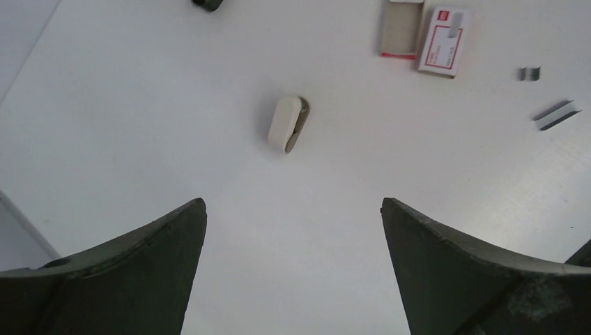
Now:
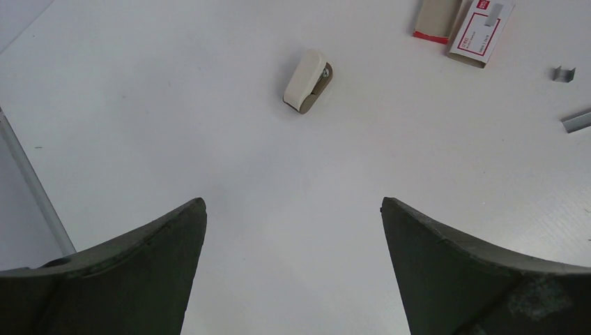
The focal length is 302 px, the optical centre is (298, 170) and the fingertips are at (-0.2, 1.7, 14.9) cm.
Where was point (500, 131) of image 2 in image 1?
[478, 138]
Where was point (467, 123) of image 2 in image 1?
[446, 135]
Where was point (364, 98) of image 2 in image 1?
[344, 127]
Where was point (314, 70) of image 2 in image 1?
[292, 114]
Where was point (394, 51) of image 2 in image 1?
[365, 75]
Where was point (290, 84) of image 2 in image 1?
[272, 129]
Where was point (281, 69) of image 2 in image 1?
[261, 111]
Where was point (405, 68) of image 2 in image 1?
[379, 91]
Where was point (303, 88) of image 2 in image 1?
[285, 132]
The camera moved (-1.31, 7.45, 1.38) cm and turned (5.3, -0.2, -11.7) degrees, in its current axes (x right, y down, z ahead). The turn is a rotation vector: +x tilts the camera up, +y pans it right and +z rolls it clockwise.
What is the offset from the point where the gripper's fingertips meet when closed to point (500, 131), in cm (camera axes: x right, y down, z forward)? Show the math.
In image 1: (478, 138)
Lens distortion: small
Without the rotation = (478, 138) rotated by (-5.3, 0.2, 11.7) degrees = (479, 203)
Disparity in y = 203 - 131 = 72 px
Pixels from centre = 203 - 170 = 33 px
Depth = (focal length * move down - pixels from centre * move ahead) / disparity = (302 * 7.45 - 33 * 1.38) / 72 = (2249.9 - 45.54) / 72 = 2204.36 / 72 = 30.6 cm
Right of the camera: about 20.8 cm
Down from the camera: about -3.9 cm
Offset = (right, down, depth) - fingertips = (20.8, -3.9, 30.6) - (-0.2, 1.7, 14.9) = (21.0, -5.6, 15.7) cm
Between the fingers? no
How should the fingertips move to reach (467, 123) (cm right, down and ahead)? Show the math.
In image 1: (446, 135)
Lens distortion: small
Without the rotation = (446, 135) rotated by (-5.3, 0.2, 11.7) degrees = (448, 194)
Disparity in y = 194 - 123 = 71 px
Pixels from centre = 194 - 170 = 24 px
Depth = (focal length * move down - pixels from centre * move ahead) / disparity = (302 * 7.45 - 24 * 1.38) / 71 = (2249.9 - 33.12) / 71 = 2216.78 / 71 = 31.2 cm
Right of the camera: about 17.7 cm
Down from the camera: about -4.8 cm
Offset = (right, down, depth) - fingertips = (17.7, -4.8, 31.2) - (-0.2, 1.7, 14.9) = (17.9, -6.5, 16.3) cm
Between the fingers? no
